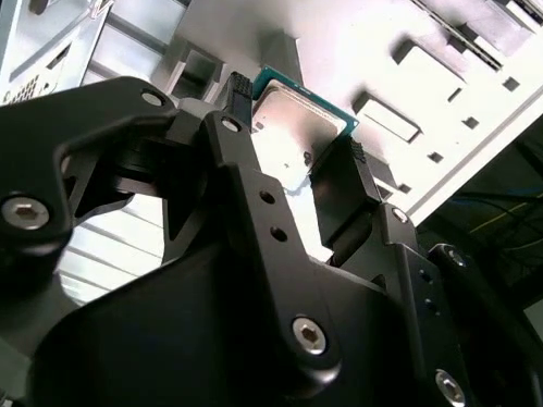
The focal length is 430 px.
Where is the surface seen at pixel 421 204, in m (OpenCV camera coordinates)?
(0.144, 0.001, 0.418)

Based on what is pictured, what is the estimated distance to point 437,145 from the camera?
1.235ft

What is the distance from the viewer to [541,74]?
0.340m

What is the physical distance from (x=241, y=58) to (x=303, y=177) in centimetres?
18.3

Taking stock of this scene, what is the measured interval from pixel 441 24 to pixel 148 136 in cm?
26.8

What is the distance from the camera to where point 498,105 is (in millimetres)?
355

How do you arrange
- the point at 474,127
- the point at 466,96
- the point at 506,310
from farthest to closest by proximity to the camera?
the point at 474,127 > the point at 466,96 > the point at 506,310

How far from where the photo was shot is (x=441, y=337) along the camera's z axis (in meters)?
0.086

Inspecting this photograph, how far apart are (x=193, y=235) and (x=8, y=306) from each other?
0.045m

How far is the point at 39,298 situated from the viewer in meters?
0.066

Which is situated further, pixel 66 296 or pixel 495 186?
pixel 495 186

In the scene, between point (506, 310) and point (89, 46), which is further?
point (89, 46)

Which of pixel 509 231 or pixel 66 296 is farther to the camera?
pixel 509 231

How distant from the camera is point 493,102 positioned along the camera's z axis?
0.353m

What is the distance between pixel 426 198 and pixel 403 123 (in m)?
0.100

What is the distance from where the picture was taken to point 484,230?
5.057ft

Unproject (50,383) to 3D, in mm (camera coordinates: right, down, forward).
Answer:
(-28, 23, 53)

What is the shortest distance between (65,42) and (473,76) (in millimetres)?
283

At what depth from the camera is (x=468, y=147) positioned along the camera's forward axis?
37.9cm

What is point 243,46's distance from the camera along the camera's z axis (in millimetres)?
312

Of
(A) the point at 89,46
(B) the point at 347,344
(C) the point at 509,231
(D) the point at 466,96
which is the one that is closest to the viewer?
(B) the point at 347,344

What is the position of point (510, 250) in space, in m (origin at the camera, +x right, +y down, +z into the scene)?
(0.889, 0.176, 1.615)
